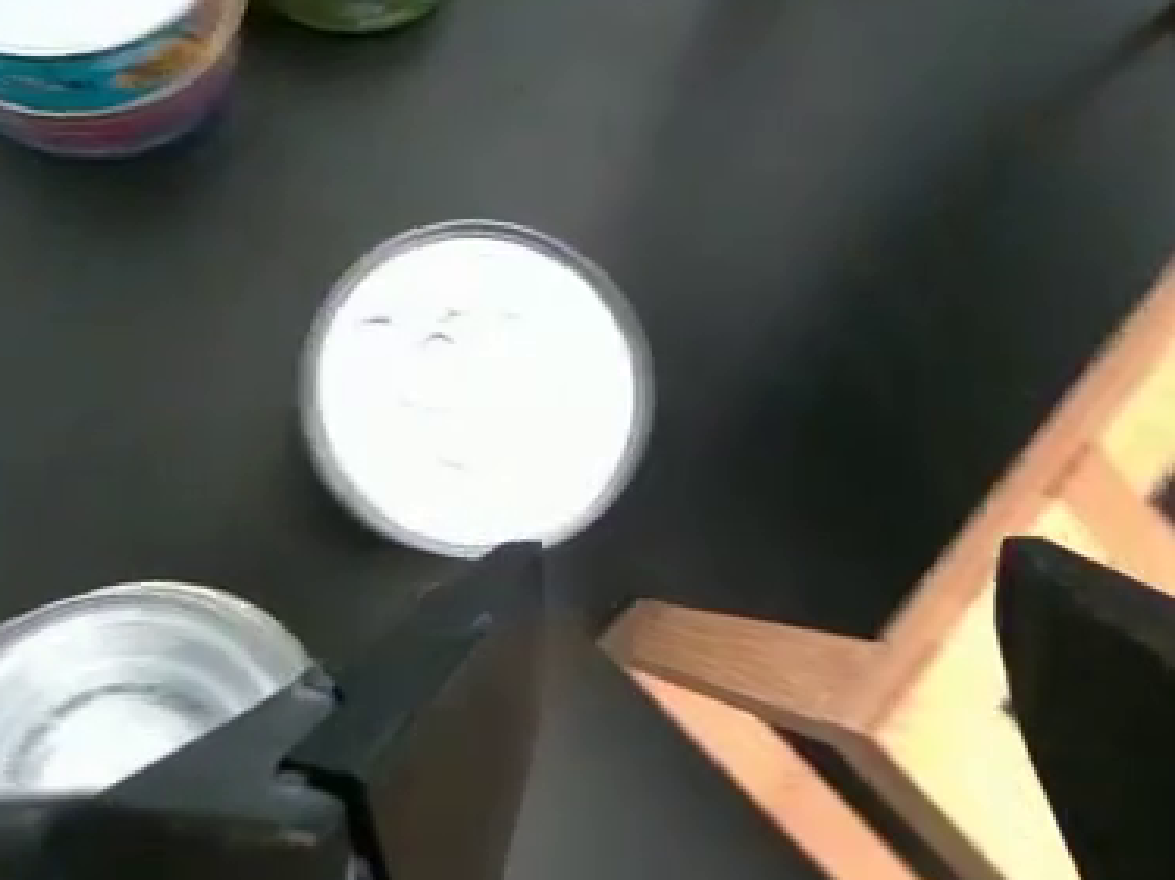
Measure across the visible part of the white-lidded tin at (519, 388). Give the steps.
Real size ≈ 8.8 cm
Edges: (302, 388), (650, 388)
Size in the image = 650 - 302 = 348 px
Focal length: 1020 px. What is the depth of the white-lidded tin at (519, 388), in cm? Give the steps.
Distance from the camera = focal length · real size / size in the image = 1020 · 8.8 / 348 = 25.8 cm
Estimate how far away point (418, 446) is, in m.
0.254
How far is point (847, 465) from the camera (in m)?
0.364
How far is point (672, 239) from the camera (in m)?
0.351
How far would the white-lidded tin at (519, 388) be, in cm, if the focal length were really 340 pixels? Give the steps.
Distance from the camera = focal length · real size / size in the image = 340 · 8.8 / 348 = 8.6 cm
